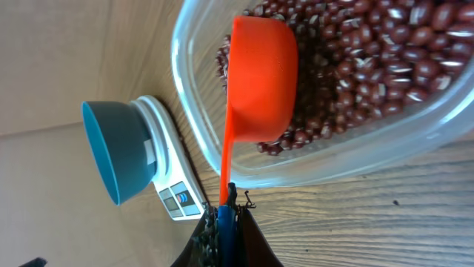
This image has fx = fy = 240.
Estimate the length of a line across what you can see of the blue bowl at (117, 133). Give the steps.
Real size ≈ 13.7 cm
Opposite edges: (107, 102), (137, 192)
Size in the image = √((137 − 107)² + (192 − 102)²) = 95 px
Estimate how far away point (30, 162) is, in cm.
91.1
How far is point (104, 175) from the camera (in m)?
0.427
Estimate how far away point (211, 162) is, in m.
0.164
